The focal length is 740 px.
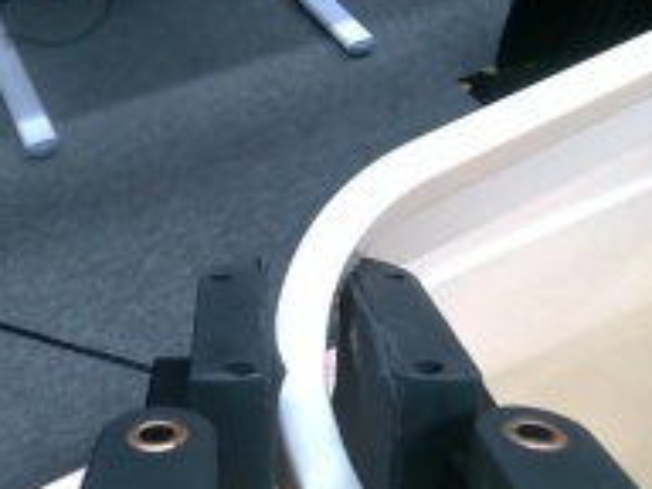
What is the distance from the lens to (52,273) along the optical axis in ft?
4.104

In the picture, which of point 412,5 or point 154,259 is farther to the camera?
point 412,5

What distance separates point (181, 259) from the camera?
129.1 cm

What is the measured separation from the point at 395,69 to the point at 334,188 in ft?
1.302

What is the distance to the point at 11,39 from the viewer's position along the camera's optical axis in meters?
1.668

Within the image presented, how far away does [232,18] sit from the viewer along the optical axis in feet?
5.814

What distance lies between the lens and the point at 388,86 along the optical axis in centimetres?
164.2

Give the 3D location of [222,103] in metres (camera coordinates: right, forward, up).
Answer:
(-0.224, 1.571, 0.299)

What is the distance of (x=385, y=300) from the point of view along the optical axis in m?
0.093

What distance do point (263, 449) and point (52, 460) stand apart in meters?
1.082

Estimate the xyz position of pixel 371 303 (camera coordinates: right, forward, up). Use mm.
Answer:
(5, 92, -7)

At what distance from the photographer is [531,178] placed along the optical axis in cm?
13.7

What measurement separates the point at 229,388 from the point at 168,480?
15 mm

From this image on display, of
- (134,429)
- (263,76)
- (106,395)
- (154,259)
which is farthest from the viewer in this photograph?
(263,76)

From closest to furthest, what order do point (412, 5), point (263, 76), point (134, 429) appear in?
point (134, 429)
point (263, 76)
point (412, 5)

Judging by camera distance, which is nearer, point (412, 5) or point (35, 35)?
point (35, 35)

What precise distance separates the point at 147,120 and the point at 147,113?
0.023 meters

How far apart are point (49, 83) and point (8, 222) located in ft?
1.343

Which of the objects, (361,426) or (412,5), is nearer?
(361,426)

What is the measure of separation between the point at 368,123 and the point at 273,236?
362 mm

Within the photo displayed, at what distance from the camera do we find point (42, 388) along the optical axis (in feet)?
3.630

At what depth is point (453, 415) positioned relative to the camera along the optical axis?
0.249 ft

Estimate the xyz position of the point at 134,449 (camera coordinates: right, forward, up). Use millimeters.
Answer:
(-17, 65, -19)
